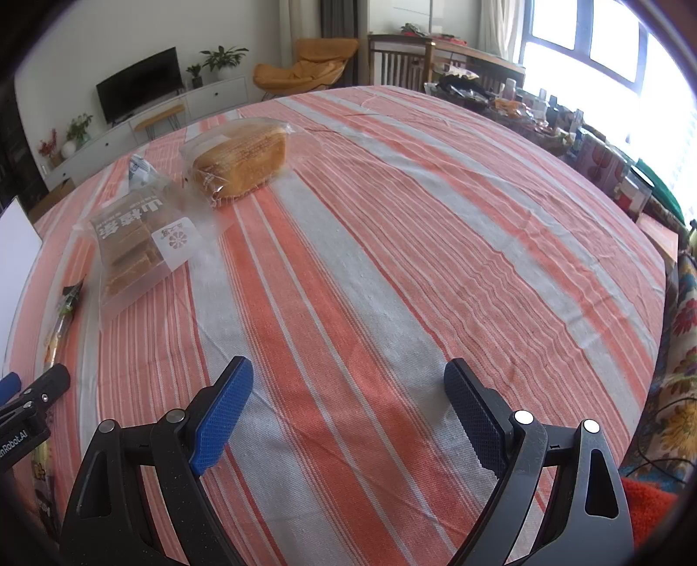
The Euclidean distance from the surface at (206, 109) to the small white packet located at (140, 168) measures 101.2 inches.
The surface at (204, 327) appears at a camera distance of 5.2 inches.
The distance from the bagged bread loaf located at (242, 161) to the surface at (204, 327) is 5.1 inches.
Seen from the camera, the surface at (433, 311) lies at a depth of 5.4 inches.
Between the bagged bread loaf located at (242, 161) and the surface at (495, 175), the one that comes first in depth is the bagged bread loaf located at (242, 161).
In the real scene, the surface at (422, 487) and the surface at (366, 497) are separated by 0.9 inches, point to point.
